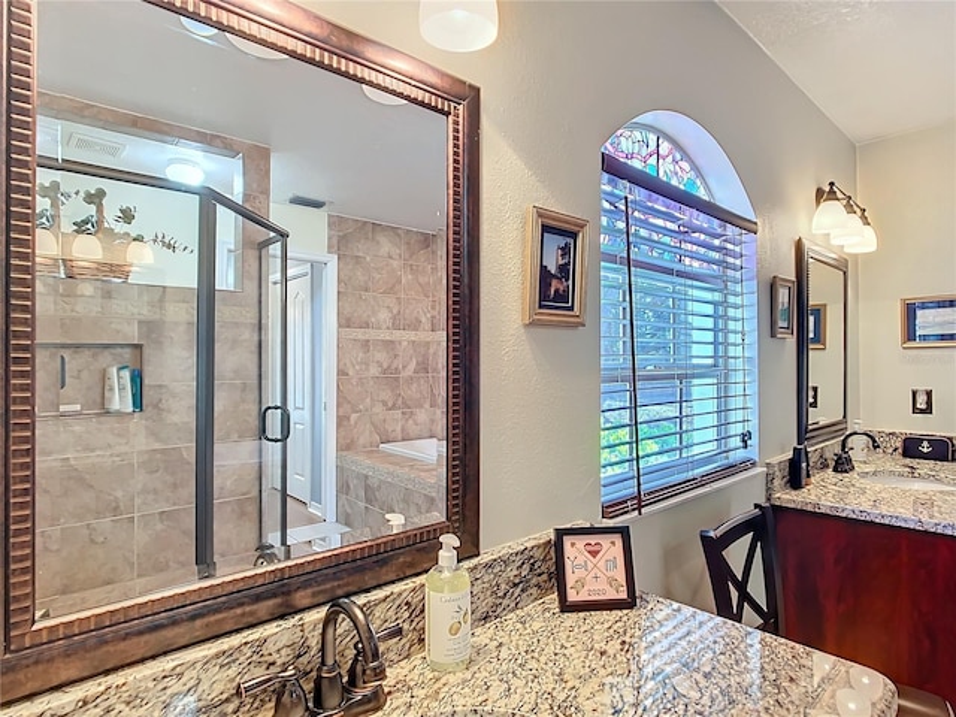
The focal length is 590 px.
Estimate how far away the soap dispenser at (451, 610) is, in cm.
98.5
